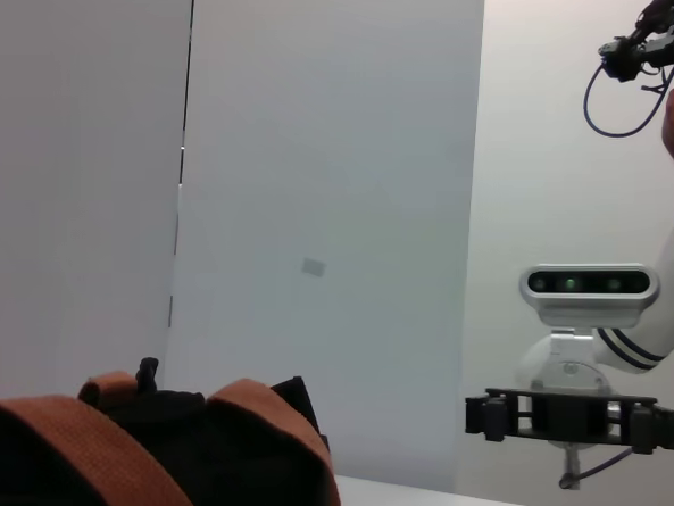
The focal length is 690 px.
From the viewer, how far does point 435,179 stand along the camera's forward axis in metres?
0.971

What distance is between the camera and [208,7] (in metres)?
1.018

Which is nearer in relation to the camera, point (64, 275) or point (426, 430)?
point (64, 275)

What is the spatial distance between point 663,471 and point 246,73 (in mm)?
1463

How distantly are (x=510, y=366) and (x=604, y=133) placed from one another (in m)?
0.649

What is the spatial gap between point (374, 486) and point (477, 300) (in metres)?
1.041

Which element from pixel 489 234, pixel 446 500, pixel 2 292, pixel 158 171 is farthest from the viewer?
pixel 489 234

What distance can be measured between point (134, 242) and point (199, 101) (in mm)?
232

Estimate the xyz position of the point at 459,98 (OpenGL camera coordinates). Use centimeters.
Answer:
(17.1, 21.6, -97.7)

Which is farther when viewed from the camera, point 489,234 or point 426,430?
point 489,234

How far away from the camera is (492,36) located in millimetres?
1905

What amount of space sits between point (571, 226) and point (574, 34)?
0.508m

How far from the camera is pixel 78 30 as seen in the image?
0.796m

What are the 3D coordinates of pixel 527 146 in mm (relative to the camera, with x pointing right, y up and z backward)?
(508, 285, -1867)

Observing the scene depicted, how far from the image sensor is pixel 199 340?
982 millimetres

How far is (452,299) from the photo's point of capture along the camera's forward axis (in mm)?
959

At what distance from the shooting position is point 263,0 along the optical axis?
3.322 ft

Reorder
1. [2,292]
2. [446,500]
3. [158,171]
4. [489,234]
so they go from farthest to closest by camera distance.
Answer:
[489,234] > [158,171] > [446,500] > [2,292]

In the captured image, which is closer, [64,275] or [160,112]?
[64,275]

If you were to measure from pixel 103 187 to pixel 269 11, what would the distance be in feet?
1.176

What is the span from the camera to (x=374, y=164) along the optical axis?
98.0cm

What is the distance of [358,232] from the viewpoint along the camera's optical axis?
975 millimetres

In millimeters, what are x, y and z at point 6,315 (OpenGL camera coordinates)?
(-346, -66, -724)
